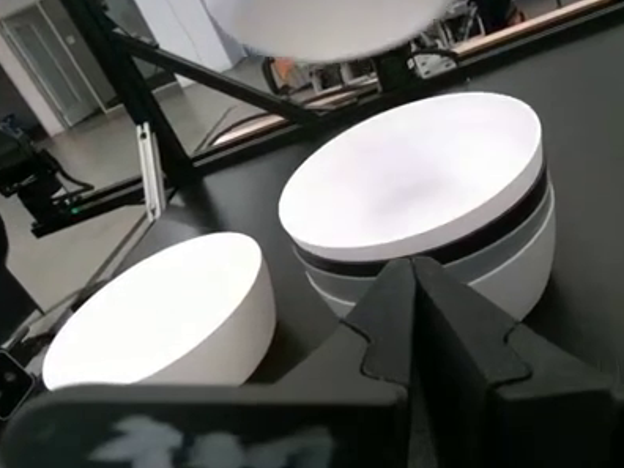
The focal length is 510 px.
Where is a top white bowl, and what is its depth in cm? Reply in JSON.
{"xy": [426, 172], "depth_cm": 27.2}
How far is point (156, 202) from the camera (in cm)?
69.6
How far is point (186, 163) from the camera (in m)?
0.76
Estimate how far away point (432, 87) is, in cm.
71.3
